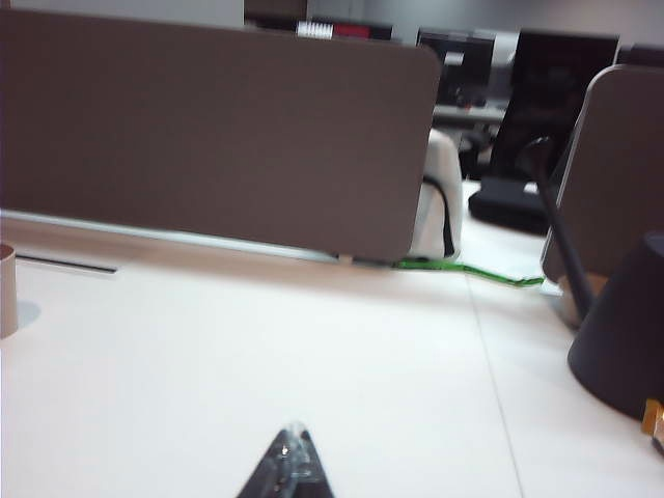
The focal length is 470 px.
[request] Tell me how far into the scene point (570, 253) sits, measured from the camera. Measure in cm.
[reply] 61.9 cm
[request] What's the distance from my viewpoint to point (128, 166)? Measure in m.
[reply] 0.747 m
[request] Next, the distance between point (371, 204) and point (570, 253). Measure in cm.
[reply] 28.0 cm
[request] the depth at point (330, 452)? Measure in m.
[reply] 0.413 m
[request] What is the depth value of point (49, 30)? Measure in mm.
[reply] 679 mm
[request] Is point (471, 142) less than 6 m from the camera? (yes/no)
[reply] Yes
